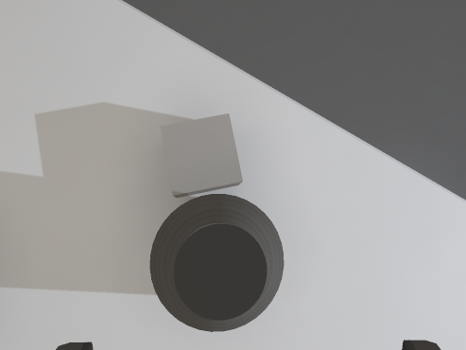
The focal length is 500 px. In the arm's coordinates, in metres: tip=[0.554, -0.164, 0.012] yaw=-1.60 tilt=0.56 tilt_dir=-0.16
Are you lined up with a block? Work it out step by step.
Block: pixel (201, 155)
Spot straight below the gripper: (236, 311)
Error right in the image ≈ -0.014 m
Error up in the image ≈ 0.064 m
Image right, in the arm's axes = (cos(yaw), sin(yaw)) = (cos(-1.60), sin(-1.60)) = (-0.029, -1.000)
Image up, in the arm's axes = (-sin(yaw), cos(yaw)) = (1.000, -0.029)
Move = error right * image right + error up * image up = -0.014 * (-0.029, -1.000) + 0.064 * (1.000, -0.029) = (0.064, 0.012) m
Target = tip + move = (0.554, -0.164) + (0.064, 0.012) = (0.618, -0.152) m
Length of the move = sqrt(0.064^2 + 0.012^2) = 0.065 m
Lined up (within 0.02 m)? 0.065 >= 0.02, so no
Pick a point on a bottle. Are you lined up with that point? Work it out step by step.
Bottle: pixel (216, 262)
Spot straight below the gripper: (236, 311)
Error right in the image ≈ -0.008 m
Error up in the image ≈ 0.019 m
Image right, in the arm's axes = (cos(yaw), sin(yaw)) = (cos(-1.60), sin(-1.60)) = (-0.029, -1.000)
Image up, in the arm's axes = (-sin(yaw), cos(yaw)) = (1.000, -0.029)
Move = error right * image right + error up * image up = -0.008 * (-0.029, -1.000) + 0.019 * (1.000, -0.029) = (0.019, 0.007) m
Target = tip + move = (0.554, -0.164) + (0.019, 0.007) = (0.573, -0.157) m
Length of the move = sqrt(0.019^2 + 0.007^2) = 0.02025 m
Lined up (within 0.02 m)? 0.02025 >= 0.02, so no
